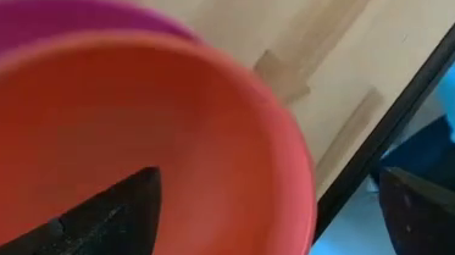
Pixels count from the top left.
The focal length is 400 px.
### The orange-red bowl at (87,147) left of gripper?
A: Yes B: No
A: Yes

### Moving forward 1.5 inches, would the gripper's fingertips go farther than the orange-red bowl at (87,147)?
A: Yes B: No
B: No

